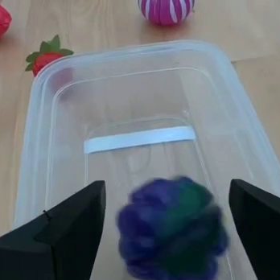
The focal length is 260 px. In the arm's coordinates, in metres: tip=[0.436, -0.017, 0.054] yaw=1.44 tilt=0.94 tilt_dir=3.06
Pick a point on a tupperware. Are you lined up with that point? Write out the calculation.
Tupperware: at (45, 162)
Going straight down, the gripper lands at: (166, 196)
Offset right in the image ≈ -0.065 m
Offset up in the image ≈ 0.028 m
Image right, in the arm's axes = (cos(yaw), sin(yaw)) = (cos(1.44), sin(1.44)) = (0.130, 0.991)
Image up, in the arm's axes = (-sin(yaw), cos(yaw)) = (-0.991, 0.130)
Move = offset right · image right + offset up · image up = -0.065 · (0.130, 0.991) + 0.028 · (-0.991, 0.130) = (-0.036, -0.061) m
Target = tip + move = (0.436, -0.017) + (-0.036, -0.061) = (0.400, -0.078) m
Distance to move = √((-0.036)² + (-0.061)²) = 0.071 m
Lined up (within 0.02 m)? 0.071 ≥ 0.02, so no
